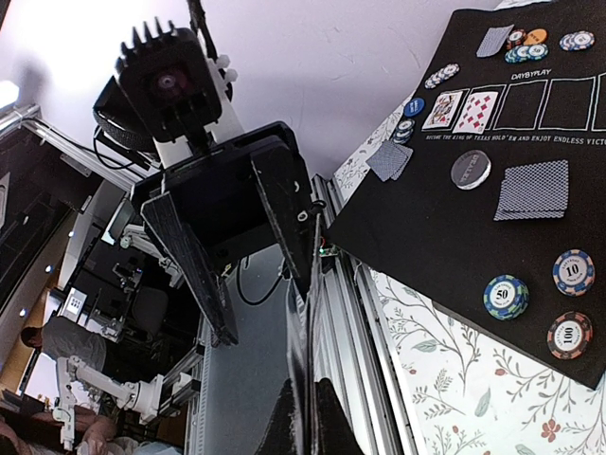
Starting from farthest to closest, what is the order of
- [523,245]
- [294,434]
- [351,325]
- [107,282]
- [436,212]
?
[107,282] → [351,325] → [436,212] → [523,245] → [294,434]

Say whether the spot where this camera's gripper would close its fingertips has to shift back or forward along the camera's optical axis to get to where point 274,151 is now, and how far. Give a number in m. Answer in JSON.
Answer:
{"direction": "forward", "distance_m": 0.066}

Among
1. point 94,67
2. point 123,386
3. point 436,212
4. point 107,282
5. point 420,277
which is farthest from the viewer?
point 107,282

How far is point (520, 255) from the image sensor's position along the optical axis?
0.931ft

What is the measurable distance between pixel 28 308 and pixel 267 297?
560.0cm

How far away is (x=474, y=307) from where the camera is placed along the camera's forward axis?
300mm

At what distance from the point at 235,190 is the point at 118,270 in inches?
156.80

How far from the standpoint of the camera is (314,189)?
0.764 m

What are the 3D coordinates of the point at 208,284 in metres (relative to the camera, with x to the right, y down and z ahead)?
(-0.043, 0.026, 0.139)

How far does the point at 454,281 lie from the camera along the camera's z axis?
0.340 metres

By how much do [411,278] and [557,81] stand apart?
13.73 inches

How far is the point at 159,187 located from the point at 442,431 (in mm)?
325

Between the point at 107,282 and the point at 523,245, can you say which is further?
the point at 107,282

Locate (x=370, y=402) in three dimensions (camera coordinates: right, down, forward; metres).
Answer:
(0.079, 0.211, 0.343)

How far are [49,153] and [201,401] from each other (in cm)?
82.3

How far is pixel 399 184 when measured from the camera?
51.1 cm

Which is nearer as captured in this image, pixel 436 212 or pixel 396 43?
pixel 436 212

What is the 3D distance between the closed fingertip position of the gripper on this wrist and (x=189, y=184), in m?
0.118

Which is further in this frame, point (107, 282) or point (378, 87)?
point (107, 282)

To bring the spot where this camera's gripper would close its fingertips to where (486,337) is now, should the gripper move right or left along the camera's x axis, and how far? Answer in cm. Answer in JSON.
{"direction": "right", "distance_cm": 18.0}

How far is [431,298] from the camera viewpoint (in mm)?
354

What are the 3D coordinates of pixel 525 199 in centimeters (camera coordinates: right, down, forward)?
(24.8, -2.9, 30.3)

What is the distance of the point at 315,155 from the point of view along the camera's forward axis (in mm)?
772

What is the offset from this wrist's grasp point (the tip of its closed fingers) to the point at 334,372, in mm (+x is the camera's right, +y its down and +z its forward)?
(41, 151, 324)

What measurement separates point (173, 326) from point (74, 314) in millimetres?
1639

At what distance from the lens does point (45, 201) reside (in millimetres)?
4724

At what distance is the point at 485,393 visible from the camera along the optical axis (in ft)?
0.799
